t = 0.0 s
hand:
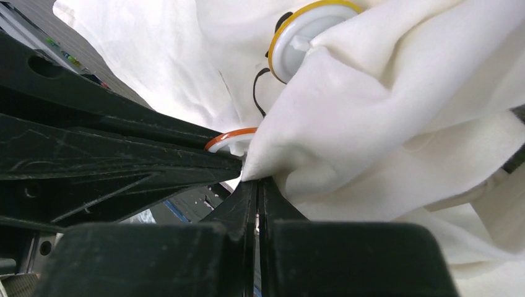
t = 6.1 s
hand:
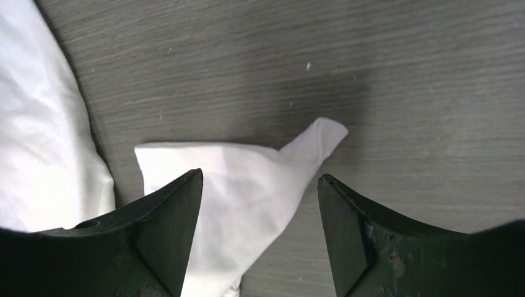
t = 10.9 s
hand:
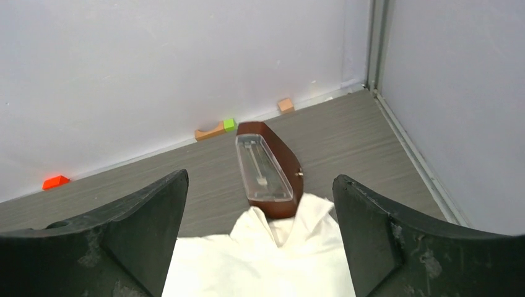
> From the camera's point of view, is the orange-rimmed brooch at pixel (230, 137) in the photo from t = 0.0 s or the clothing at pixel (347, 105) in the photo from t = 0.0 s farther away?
the orange-rimmed brooch
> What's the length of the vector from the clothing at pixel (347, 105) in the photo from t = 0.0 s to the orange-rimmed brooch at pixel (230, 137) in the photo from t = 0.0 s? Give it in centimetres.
Just about 4.9 cm.
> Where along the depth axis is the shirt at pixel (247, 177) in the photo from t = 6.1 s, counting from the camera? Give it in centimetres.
17.8 cm or so.
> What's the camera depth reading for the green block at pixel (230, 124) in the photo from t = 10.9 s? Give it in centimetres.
Looks like 64.3 cm.
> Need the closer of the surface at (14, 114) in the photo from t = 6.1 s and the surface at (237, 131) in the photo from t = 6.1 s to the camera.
The surface at (237, 131) in the photo from t = 6.1 s is closer.
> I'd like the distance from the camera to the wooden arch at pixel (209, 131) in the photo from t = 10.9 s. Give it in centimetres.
About 64.9 cm from the camera.
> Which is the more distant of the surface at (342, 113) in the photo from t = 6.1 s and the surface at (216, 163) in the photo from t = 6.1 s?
The surface at (216, 163) in the photo from t = 6.1 s is further.
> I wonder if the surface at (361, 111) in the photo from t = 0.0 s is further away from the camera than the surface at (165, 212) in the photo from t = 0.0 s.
no
